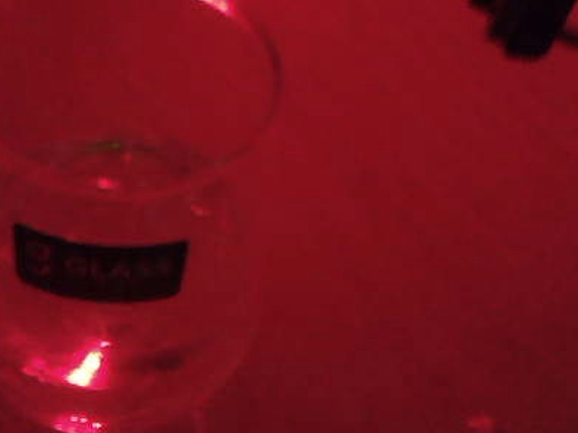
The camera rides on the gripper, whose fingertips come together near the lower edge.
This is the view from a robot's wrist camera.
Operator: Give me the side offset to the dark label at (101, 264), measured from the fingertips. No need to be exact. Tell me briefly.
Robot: Close to 2 cm left.
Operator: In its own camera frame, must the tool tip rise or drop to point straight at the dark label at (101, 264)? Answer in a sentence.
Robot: I'd say up.
